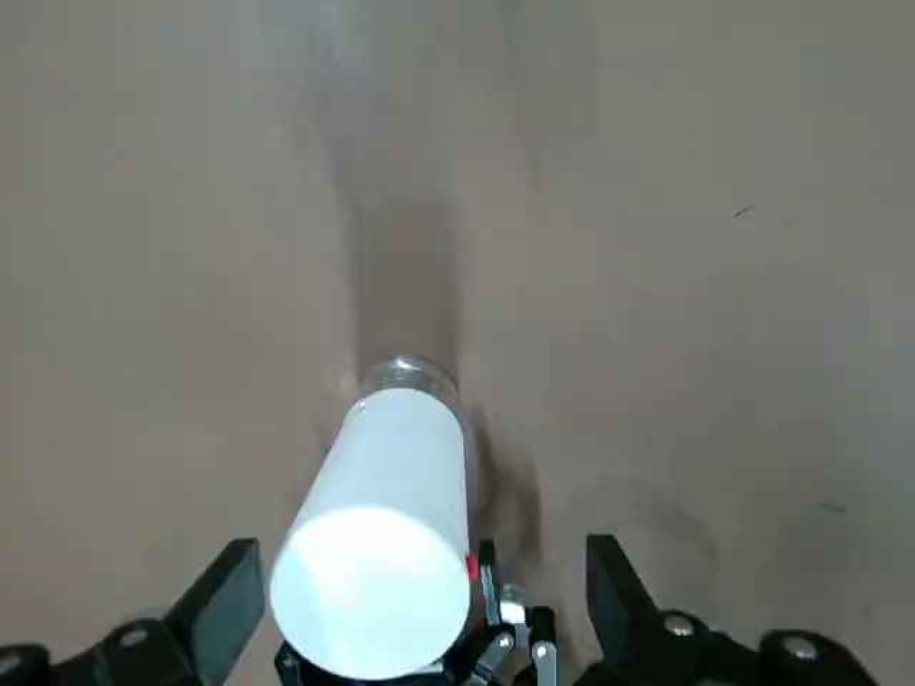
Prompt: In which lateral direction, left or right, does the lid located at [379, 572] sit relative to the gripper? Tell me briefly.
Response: Measured against the claw, the lid located at [379, 572] lies left.

